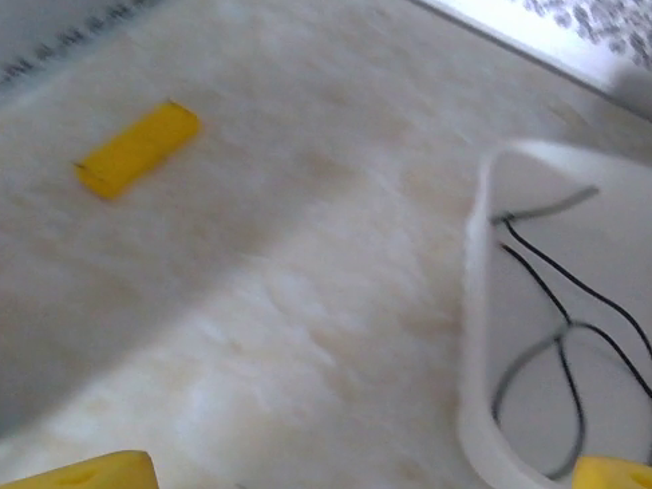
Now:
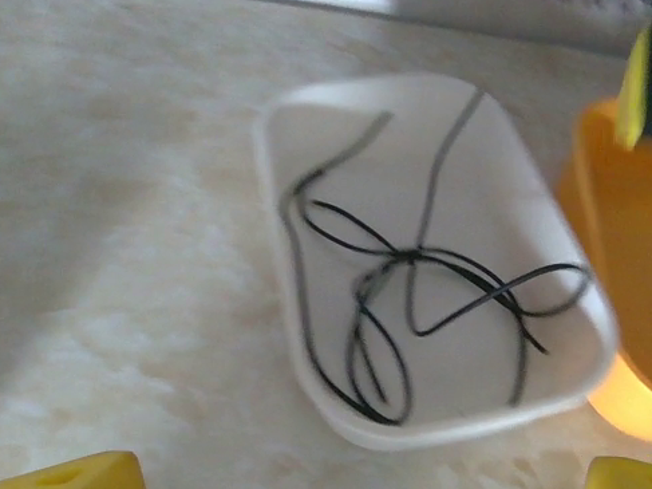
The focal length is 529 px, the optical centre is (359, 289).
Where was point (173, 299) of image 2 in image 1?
[353, 282]
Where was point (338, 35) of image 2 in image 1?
[554, 97]
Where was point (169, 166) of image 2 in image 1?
[377, 163]
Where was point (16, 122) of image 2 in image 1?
[260, 80]
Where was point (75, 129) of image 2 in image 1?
[307, 102]
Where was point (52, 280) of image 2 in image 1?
[257, 227]
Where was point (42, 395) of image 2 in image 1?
[224, 323]
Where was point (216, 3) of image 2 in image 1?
[452, 31]
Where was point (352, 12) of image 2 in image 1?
[571, 80]
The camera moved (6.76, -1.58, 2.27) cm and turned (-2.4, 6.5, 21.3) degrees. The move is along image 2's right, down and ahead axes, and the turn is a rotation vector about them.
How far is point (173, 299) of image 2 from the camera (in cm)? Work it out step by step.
Same point in image 1: (353, 282)
Lens distortion: small
Corrected for the turn = (353, 282) rotated by (2.4, -6.5, -21.3) degrees = (288, 274)
Disparity in x = 288 - 173 = 115 px
Pixels from centre = 288 - 359 = -71 px
Depth = (focal length * move right - pixels from centre * move ahead) / disparity = (529 * 6.76 - (-71) * 2.27) / 115 = (3576.04 - (-161.17)) / 115 = 3737.21 / 115 = 32.5 cm
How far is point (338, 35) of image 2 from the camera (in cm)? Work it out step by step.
Same point in image 1: (554, 97)
Lens distortion: small
Corrected for the turn = (554, 97) rotated by (2.4, -6.5, -21.3) degrees = (407, 31)
Disparity in x = 407 - 338 = 69 px
Pixels from centre = 407 - 359 = 48 px
Depth = (focal length * move right - pixels from centre * move ahead) / disparity = (529 * 6.76 - 48 * 2.27) / 69 = (3576.04 - 108.96) / 69 = 3467.08 / 69 = 50.2 cm
